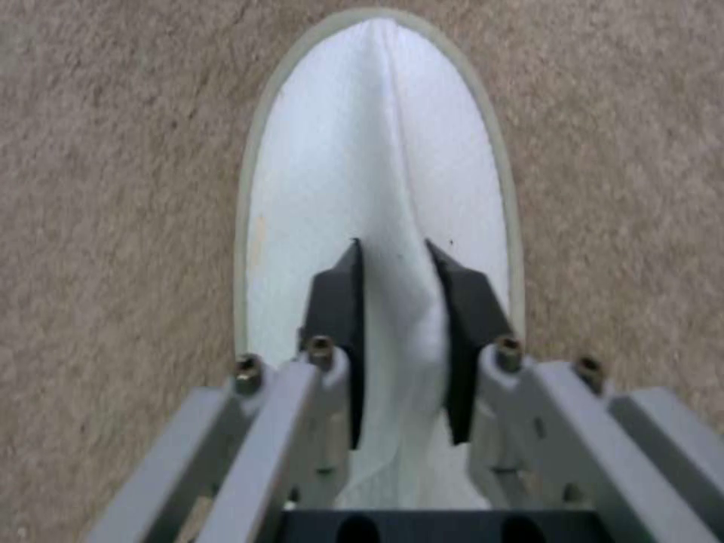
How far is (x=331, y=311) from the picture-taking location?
9.2cm

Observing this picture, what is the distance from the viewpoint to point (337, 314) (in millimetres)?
91

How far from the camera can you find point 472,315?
0.298 ft
